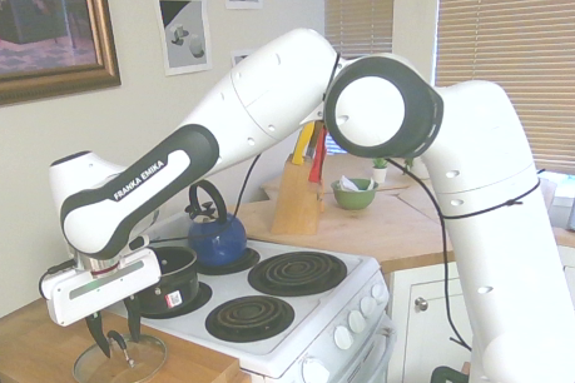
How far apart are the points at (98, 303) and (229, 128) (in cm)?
39.5
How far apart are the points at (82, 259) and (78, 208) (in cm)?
15.8
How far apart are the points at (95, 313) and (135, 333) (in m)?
0.094
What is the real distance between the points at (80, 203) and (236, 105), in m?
0.238
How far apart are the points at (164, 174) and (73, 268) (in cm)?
28.5
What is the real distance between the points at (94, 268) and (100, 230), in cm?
16.0
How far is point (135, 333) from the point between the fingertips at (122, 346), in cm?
3.3
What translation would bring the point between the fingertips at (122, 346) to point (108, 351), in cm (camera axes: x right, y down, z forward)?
-1.7, 0.3, -2.9
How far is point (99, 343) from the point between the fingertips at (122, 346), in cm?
5.0
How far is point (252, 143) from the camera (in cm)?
62.4
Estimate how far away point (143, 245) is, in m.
0.853
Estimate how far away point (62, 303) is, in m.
0.791
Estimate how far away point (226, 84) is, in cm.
61.2
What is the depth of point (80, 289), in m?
0.811
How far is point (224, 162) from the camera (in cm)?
62.6
